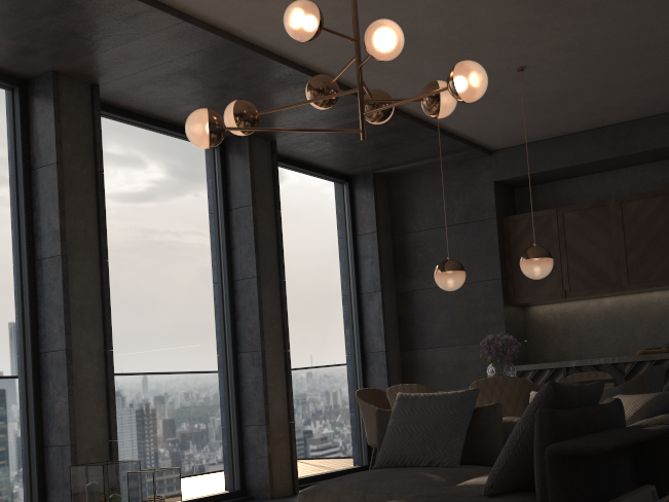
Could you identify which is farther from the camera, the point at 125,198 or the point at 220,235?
the point at 220,235

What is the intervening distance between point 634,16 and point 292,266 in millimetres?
3822

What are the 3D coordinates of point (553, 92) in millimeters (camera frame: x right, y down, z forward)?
(1733, -1252, 7205)

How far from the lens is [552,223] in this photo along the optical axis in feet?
28.1

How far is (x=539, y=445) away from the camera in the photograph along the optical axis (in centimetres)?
300

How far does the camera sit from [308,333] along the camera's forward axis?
27.7ft

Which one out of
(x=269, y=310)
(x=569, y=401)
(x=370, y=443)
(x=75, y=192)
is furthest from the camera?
(x=269, y=310)

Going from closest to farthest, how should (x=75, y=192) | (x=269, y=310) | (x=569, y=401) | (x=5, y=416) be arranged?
1. (x=569, y=401)
2. (x=5, y=416)
3. (x=75, y=192)
4. (x=269, y=310)

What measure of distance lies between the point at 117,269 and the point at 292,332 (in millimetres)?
2041

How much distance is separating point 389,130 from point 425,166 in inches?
53.9

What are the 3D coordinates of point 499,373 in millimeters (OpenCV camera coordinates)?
(1181, 875, 6372)

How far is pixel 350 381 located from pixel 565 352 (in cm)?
213

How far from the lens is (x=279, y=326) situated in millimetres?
7674

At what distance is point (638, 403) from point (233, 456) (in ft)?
13.6

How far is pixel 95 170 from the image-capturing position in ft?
20.7

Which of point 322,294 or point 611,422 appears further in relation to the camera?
point 322,294

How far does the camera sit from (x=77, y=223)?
6.12 metres

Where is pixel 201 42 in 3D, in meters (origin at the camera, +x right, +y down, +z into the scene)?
(-0.80, -1.27, 5.79)

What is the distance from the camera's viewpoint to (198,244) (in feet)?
24.4

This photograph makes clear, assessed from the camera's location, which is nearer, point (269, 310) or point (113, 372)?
point (113, 372)

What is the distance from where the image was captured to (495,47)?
623cm

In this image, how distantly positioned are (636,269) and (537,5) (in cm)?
332

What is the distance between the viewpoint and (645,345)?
8270 mm
